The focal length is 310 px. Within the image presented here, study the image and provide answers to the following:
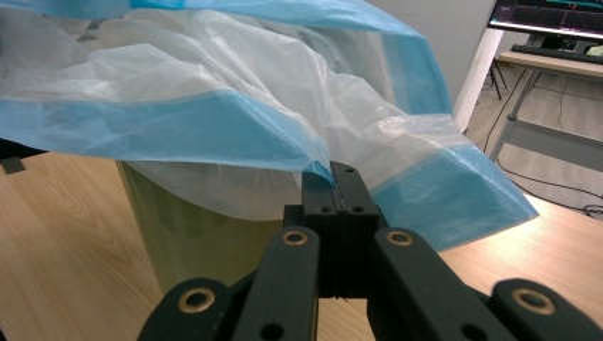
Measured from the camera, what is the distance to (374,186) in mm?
131

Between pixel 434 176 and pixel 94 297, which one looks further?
pixel 94 297

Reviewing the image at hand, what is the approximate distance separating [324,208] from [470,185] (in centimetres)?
7.6

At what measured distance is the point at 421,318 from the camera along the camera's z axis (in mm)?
51

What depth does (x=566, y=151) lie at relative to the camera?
1.552m

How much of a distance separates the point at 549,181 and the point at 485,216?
2.312 metres

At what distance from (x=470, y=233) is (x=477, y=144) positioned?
8.239 ft

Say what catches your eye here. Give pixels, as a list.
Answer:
- bin (185,235)

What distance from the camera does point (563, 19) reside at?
4.591 feet

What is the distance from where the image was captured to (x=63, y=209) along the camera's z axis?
0.374 meters

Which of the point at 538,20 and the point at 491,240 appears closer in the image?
the point at 491,240

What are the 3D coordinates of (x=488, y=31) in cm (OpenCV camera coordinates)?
(97.4, -71.7, 159.2)

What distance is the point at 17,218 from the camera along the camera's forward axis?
0.355 meters

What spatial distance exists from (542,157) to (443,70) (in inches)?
47.00

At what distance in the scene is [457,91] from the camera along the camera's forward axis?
1677mm

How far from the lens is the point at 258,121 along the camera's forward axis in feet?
0.342

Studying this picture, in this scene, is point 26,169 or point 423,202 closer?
point 423,202

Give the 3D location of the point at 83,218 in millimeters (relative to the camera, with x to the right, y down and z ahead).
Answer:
(-258, 57, 364)
